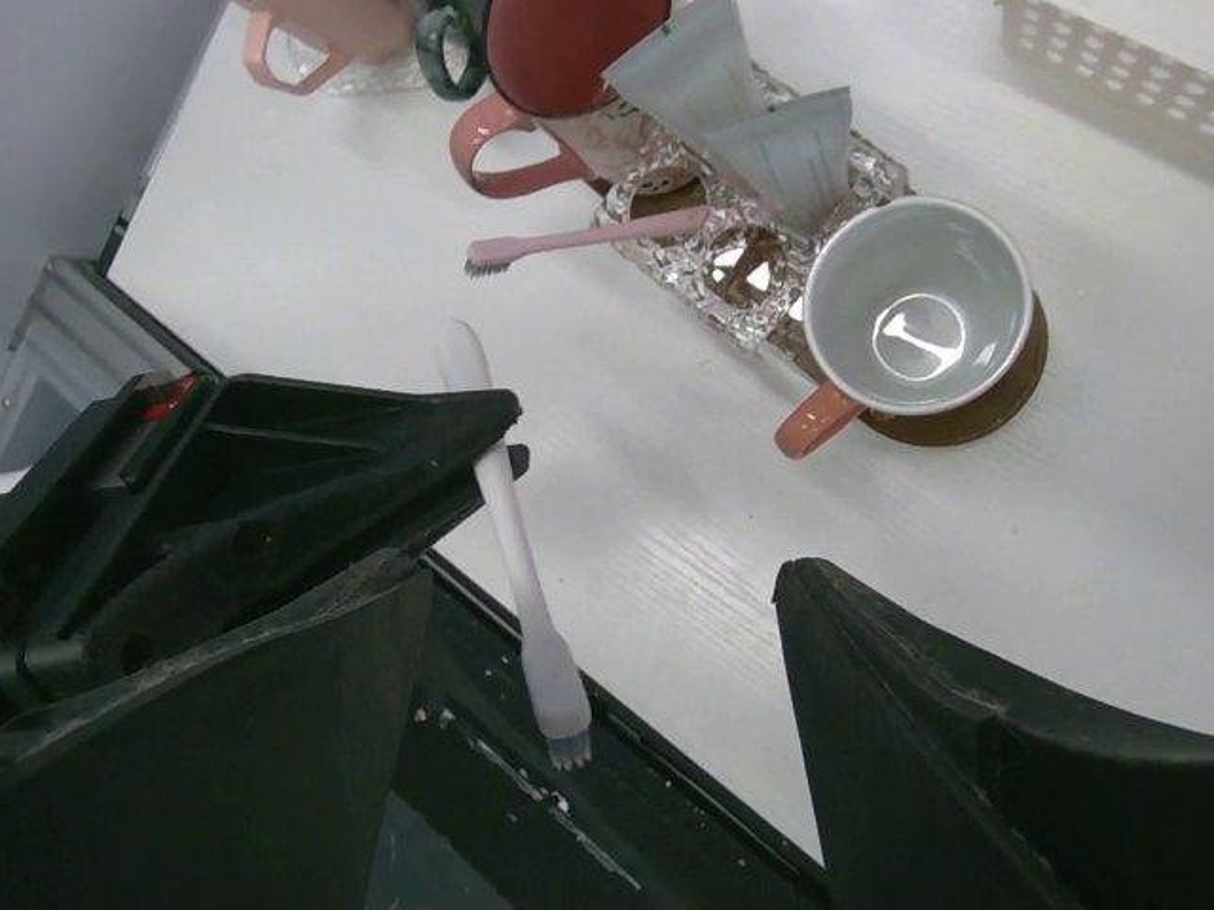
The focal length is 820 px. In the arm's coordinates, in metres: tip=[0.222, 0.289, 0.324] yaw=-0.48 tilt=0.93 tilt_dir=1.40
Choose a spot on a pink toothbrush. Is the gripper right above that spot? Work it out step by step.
Pink toothbrush: pixel (494, 254)
Going straight down, the gripper lands at: (825, 484)
Offset right in the picture ≈ -0.111 m
Offset up in the picture ≈ 0.096 m
Picture right, in the arm's axes = (cos(yaw), sin(yaw)) = (cos(-0.48), sin(-0.48)) = (0.887, -0.462)
Picture up, in the arm's axes = (-sin(yaw), cos(yaw)) = (0.462, 0.887)
Move = offset right * picture right + offset up * picture up = -0.111 * (0.887, -0.462) + 0.096 * (0.462, 0.887) = (-0.054, 0.136) m
New position = tip + move = (0.222, 0.289) + (-0.054, 0.136) = (0.168, 0.425) m
Distance to move = sqrt((-0.054)^2 + 0.136^2) = 0.146 m
Lined up (within 0.02 m)? 0.146 >= 0.02, so no
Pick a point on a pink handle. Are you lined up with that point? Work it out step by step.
Pink handle: pixel (488, 118)
Going straight down, the gripper lands at: (825, 484)
Offset right in the picture ≈ -0.130 m
Offset up in the picture ≈ 0.163 m
Picture right, in the arm's axes = (cos(yaw), sin(yaw)) = (cos(-0.48), sin(-0.48)) = (0.887, -0.462)
Picture up, in the arm's axes = (-sin(yaw), cos(yaw)) = (0.462, 0.887)
Move = offset right * picture right + offset up * picture up = -0.130 * (0.887, -0.462) + 0.163 * (0.462, 0.887) = (-0.040, 0.205) m
New position = tip + move = (0.222, 0.289) + (-0.040, 0.205) = (0.182, 0.494) m
Distance to move = sqrt((-0.040)^2 + 0.205^2) = 0.209 m
Lined up (within 0.02 m)? 0.209 >= 0.02, so no
